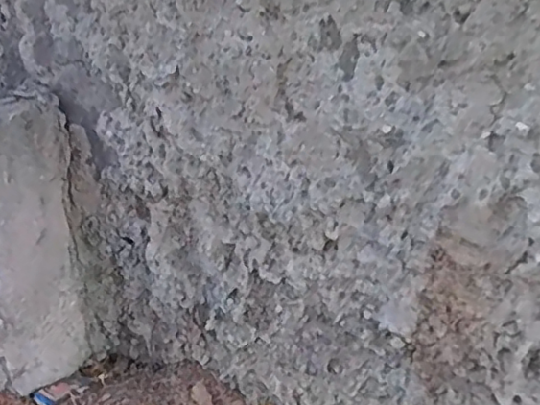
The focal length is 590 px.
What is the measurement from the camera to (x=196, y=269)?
99.5 centimetres

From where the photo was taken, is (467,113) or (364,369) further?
(364,369)

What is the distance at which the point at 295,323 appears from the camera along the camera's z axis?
96.3 cm

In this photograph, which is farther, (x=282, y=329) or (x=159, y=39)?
(x=282, y=329)

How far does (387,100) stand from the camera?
0.774m

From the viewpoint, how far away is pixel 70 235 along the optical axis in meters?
1.065

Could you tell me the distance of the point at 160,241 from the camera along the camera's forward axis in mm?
998

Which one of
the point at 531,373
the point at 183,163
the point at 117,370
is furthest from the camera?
the point at 117,370

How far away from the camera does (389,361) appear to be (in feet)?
2.996

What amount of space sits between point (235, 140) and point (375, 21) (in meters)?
0.246

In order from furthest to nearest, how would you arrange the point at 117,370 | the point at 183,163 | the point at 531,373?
the point at 117,370 → the point at 183,163 → the point at 531,373

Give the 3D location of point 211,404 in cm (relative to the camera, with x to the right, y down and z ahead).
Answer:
(-10.4, 36.4, 102.1)

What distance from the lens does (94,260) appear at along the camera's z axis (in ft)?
3.548

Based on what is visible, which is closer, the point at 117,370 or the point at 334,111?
the point at 334,111

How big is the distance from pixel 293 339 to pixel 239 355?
11.8 centimetres

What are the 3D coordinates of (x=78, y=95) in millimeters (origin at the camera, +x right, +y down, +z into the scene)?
(-317, -176, 955)

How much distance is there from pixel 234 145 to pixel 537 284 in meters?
0.436

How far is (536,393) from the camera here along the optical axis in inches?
32.72

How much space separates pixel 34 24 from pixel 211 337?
0.612 metres

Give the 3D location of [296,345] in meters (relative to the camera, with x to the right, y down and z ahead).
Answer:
(0.044, 0.238, 0.975)

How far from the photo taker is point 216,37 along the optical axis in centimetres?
83.0

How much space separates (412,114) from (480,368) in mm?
365

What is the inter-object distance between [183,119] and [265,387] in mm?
495
